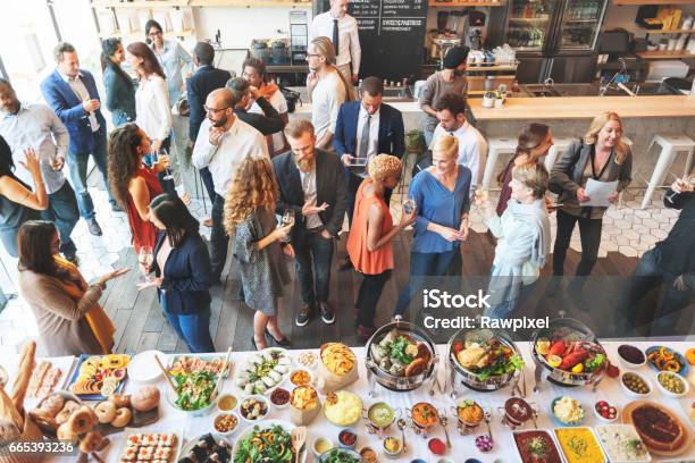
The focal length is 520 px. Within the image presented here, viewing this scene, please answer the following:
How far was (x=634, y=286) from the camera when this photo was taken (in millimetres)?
3711

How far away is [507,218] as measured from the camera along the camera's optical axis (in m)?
3.19

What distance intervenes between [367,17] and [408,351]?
5.27 meters

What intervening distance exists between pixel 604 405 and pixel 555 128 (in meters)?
3.70

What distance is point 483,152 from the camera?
12.2ft

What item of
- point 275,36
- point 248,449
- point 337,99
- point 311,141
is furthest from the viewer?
point 275,36

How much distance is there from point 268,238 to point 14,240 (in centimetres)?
208

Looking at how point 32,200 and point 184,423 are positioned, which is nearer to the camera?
point 184,423

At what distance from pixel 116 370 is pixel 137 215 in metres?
1.20

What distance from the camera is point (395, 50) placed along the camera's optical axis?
6812 mm

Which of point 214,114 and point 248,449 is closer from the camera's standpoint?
point 248,449

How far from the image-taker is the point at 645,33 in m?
7.82

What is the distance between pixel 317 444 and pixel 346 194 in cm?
175

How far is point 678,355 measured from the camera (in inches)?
105

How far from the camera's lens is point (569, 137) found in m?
5.45

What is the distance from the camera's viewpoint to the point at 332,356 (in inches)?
99.0

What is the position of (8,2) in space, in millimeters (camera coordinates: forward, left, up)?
(5574, 3622, 2445)

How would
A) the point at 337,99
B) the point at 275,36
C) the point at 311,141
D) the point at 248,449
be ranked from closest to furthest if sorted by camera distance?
the point at 248,449 < the point at 311,141 < the point at 337,99 < the point at 275,36

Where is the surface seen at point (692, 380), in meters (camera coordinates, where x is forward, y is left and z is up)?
(2.58, -1.70, -0.74)

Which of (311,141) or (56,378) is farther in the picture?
(311,141)

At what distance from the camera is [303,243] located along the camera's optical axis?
12.2 feet

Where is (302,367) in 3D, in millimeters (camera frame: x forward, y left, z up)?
(2619, 225, -681)

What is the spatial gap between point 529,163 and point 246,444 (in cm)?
216
